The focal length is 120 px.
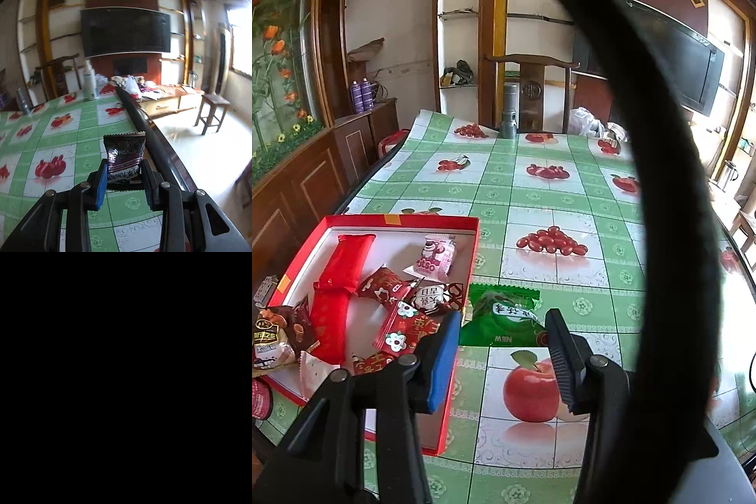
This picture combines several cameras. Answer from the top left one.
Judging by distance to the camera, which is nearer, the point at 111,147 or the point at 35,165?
the point at 111,147

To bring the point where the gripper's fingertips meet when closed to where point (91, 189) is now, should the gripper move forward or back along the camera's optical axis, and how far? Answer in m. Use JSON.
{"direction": "back", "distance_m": 0.055}

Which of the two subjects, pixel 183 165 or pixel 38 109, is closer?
pixel 183 165

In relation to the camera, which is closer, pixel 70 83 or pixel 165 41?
pixel 70 83

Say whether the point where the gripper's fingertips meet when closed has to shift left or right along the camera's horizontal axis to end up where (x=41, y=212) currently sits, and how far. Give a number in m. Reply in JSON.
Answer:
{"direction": "left", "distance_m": 0.052}

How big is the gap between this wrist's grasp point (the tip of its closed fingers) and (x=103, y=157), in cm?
12.3

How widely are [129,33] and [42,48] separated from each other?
42.88 inches

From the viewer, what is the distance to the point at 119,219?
13.5cm

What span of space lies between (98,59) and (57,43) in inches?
23.80

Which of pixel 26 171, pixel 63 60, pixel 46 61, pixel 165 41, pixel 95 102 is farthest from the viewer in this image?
pixel 165 41

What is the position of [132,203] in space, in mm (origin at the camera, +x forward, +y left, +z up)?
(156, -10, -120)

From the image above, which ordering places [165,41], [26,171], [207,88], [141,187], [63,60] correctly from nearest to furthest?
[141,187] → [26,171] → [63,60] → [165,41] → [207,88]

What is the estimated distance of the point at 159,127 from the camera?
1.527 metres

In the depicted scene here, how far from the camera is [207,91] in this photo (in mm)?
2121

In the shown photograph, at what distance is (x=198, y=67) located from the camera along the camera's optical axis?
5.752 ft

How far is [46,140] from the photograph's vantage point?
0.294 metres

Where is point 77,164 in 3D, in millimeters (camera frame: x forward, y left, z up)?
(226, 102, -80)

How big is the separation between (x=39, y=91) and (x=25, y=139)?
130.5 cm

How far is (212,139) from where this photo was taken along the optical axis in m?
1.257

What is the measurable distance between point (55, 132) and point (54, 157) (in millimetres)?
113

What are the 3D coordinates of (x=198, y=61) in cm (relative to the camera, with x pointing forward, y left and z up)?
(169.1, -135.9, 123.5)

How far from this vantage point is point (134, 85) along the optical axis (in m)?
1.339

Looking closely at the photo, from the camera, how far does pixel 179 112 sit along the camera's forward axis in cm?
176.2

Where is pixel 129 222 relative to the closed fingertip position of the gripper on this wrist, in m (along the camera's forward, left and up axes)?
(0.003, -0.006, -0.096)

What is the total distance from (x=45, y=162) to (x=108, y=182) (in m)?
0.214

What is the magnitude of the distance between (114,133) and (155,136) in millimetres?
101

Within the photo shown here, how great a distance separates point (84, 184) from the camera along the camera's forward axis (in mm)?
75
